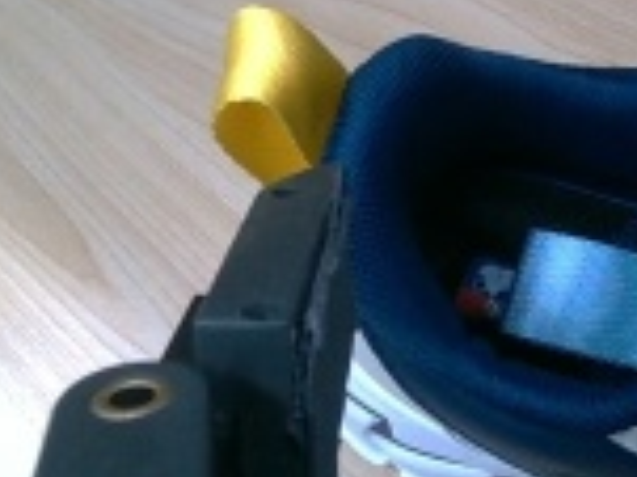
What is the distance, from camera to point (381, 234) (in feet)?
0.47

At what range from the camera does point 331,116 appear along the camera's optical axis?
0.15 m

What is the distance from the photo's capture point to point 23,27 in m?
0.32

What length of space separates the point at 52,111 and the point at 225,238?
0.08 metres

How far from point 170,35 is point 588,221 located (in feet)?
0.57

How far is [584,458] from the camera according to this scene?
139 mm

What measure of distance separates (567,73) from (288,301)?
105 millimetres

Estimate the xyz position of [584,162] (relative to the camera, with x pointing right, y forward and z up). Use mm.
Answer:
(51, 170, 14)

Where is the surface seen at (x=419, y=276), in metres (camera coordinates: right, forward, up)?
(0.017, 0.148, -0.006)

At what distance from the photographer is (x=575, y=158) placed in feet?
0.56

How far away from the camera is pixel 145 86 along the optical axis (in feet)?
0.96

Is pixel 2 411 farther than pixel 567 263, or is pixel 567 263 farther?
pixel 2 411

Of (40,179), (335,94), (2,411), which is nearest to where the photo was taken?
(335,94)

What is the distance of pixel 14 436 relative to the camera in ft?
0.84

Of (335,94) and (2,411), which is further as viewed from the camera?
(2,411)

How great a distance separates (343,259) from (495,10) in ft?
0.65

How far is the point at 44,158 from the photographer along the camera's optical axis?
11.54 inches

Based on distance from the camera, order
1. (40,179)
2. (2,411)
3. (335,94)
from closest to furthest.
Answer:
(335,94) < (2,411) < (40,179)

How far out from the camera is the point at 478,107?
16.1cm

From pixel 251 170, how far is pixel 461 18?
0.15 meters

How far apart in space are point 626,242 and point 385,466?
0.290 feet

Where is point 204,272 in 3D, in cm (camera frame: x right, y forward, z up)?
(-3.0, 26.0, -0.9)

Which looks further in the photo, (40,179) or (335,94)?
(40,179)
